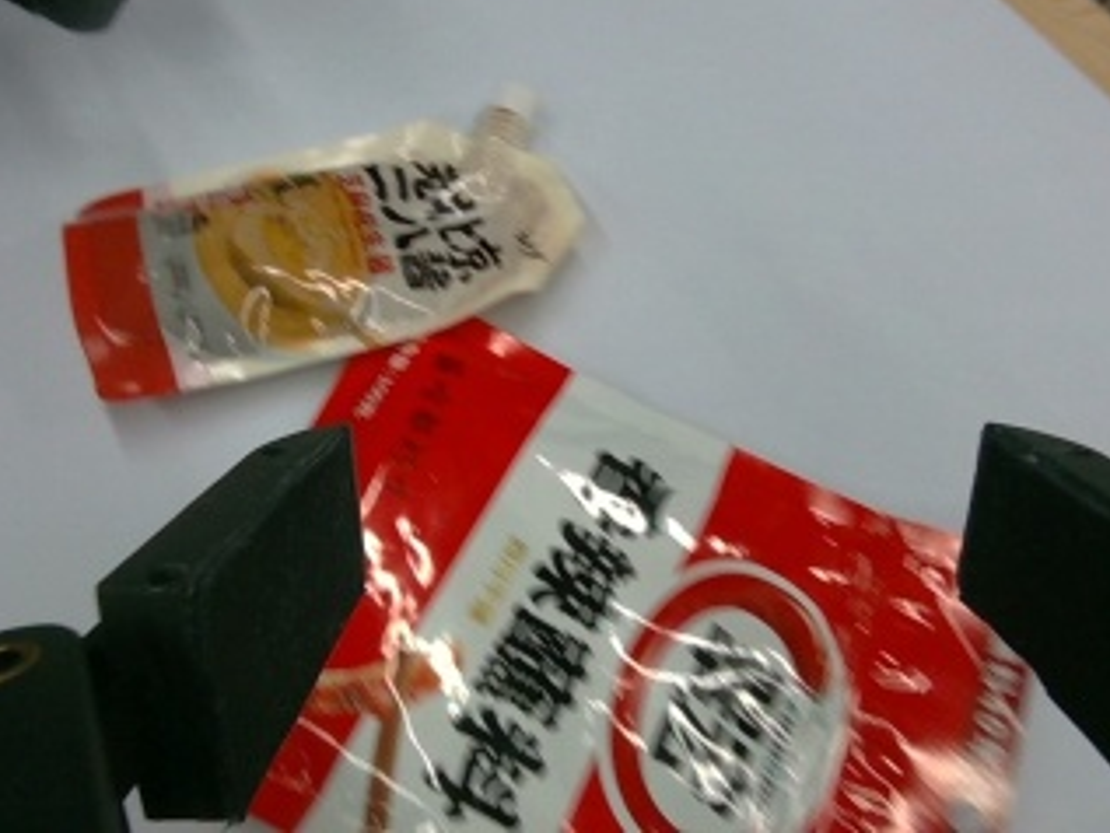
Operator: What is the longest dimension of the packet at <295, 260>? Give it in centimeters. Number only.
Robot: 16.0
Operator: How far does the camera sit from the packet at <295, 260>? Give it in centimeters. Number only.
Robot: 23.8
